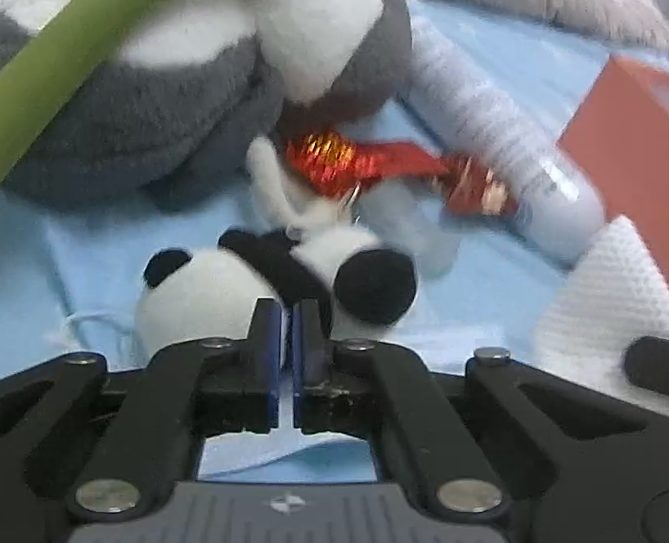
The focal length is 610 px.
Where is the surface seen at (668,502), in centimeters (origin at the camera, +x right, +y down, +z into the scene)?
(3.8, 2.8, 6.0)

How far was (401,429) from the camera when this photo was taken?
0.082 m

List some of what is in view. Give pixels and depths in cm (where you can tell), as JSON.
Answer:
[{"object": "green massage brush", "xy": [31, 117], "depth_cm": 20.0}, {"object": "big grey penguin plush", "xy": [162, 68], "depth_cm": 25.0}, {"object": "small panda plush", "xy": [276, 272]}]

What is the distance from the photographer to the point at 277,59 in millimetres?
312

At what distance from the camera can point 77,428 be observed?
83 mm

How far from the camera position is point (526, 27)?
66.0cm

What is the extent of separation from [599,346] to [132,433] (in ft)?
0.666

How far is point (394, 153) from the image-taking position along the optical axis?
36.8 cm

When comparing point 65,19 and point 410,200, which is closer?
point 65,19

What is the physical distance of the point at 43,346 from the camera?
227 millimetres

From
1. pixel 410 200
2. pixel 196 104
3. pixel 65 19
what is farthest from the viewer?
pixel 410 200

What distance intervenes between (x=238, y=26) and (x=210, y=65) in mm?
37

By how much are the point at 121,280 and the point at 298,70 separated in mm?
147

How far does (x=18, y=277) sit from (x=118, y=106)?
86 millimetres

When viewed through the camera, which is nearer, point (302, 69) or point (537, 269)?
point (302, 69)

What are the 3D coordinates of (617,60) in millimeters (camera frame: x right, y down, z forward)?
(203, -141, 384)

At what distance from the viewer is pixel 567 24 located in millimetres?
692

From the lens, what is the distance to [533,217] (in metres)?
0.383
